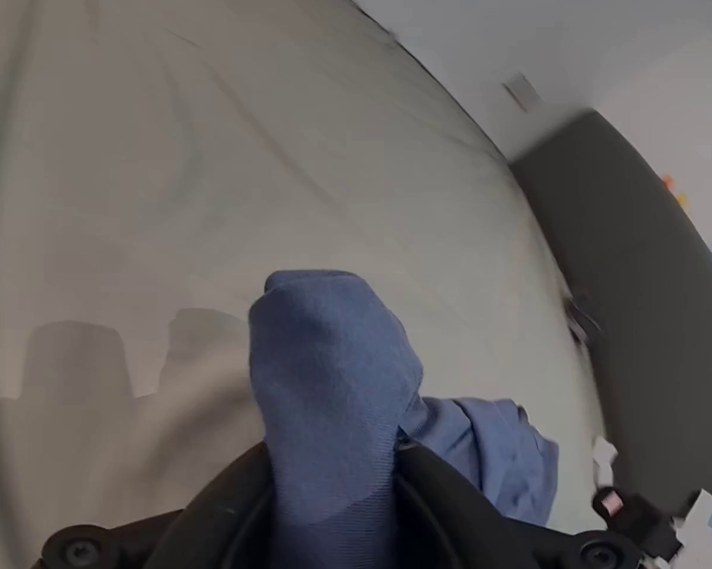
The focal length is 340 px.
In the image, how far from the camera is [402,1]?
3.017 ft

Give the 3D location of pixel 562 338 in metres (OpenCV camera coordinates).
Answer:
(0.462, 0.124, 0.661)

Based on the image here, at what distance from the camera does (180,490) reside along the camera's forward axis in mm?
123

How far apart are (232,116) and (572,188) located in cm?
129.6

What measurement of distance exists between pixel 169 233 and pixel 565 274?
46.43 inches

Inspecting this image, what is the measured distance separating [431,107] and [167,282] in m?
0.83

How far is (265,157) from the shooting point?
25.8 centimetres

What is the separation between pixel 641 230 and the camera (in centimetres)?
82.1

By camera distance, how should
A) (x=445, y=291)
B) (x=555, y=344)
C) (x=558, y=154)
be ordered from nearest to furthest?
(x=445, y=291), (x=555, y=344), (x=558, y=154)

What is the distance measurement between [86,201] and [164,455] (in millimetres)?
140

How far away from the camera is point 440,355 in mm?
305

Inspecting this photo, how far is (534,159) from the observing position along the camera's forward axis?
1.31 meters

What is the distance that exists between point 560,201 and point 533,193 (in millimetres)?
150

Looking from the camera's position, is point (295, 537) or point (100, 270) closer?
point (295, 537)

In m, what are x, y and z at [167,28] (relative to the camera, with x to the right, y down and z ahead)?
(-0.189, -0.257, 0.237)

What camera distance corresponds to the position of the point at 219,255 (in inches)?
7.60

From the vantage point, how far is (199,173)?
20.5 centimetres

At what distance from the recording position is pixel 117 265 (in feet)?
0.48

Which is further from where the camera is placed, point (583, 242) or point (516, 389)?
point (583, 242)

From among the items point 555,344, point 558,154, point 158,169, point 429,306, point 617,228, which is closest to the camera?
point 158,169

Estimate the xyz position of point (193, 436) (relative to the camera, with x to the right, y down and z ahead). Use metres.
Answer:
(-0.078, 0.074, 0.140)

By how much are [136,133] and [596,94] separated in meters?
1.69

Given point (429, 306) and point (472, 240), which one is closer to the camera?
point (429, 306)
